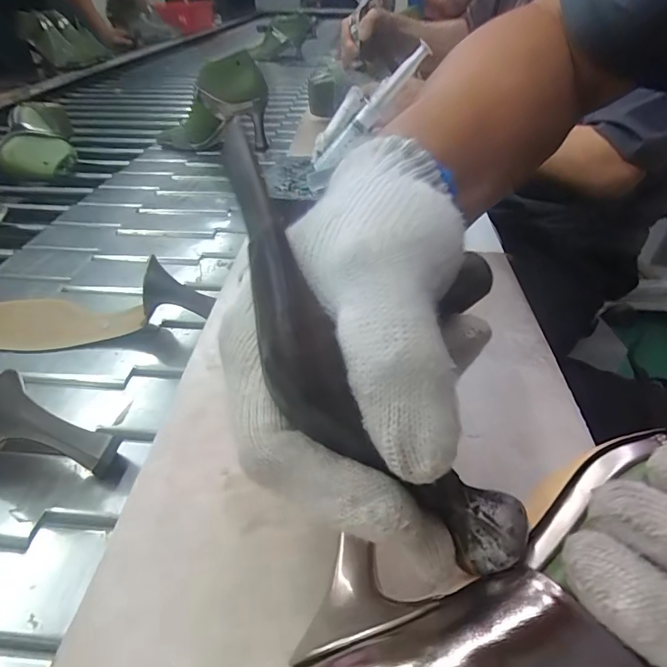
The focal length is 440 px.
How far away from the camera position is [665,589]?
4.53 inches

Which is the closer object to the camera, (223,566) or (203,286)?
(223,566)

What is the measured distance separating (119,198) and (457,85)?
553 mm

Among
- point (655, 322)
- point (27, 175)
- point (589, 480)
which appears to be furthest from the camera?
point (655, 322)

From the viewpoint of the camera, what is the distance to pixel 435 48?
83.0 centimetres

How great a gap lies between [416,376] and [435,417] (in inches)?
0.48

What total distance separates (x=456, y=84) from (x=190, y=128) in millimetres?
667

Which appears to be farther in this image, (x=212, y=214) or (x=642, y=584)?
(x=212, y=214)

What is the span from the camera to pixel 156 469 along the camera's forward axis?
0.229m

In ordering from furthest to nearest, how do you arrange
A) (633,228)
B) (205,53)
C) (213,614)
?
1. (205,53)
2. (633,228)
3. (213,614)

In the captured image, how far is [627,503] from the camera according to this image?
0.126 meters

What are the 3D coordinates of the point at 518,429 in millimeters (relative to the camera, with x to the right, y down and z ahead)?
(109, 56, 258)

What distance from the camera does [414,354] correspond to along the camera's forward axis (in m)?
0.117

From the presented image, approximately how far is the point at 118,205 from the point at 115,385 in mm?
371

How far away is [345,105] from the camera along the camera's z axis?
503mm

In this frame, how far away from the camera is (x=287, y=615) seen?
17.7 centimetres

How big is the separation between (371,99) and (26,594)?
0.450 metres

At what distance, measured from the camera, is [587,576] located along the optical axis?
0.395 feet

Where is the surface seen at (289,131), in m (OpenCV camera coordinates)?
(-0.094, -0.431, 0.943)

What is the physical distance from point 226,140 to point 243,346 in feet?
2.527

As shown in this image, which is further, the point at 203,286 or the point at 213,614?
the point at 203,286

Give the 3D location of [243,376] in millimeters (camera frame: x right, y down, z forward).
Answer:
(-30, 14, 145)

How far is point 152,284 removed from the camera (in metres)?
0.374
